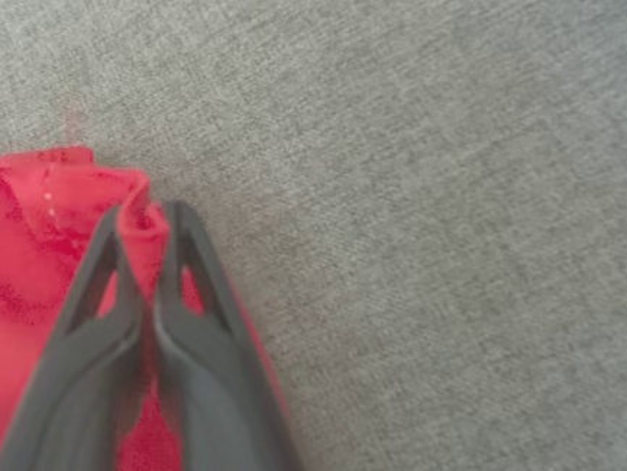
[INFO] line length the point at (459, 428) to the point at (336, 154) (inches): 2
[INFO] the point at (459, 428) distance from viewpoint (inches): 5
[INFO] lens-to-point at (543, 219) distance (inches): 5
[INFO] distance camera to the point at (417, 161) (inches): 6
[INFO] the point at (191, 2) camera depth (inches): 6
